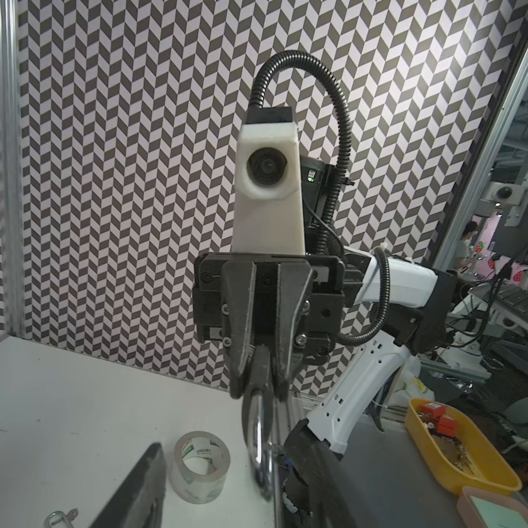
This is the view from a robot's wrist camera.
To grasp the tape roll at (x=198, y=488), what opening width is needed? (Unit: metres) 0.092 metres
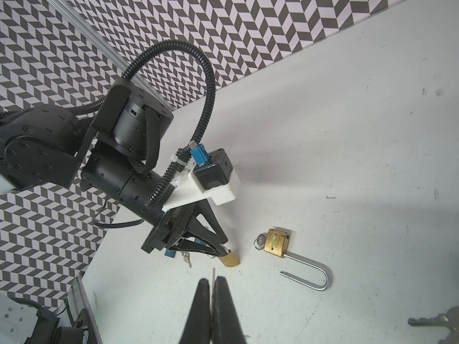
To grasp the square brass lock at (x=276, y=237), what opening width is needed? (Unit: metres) 0.027 metres
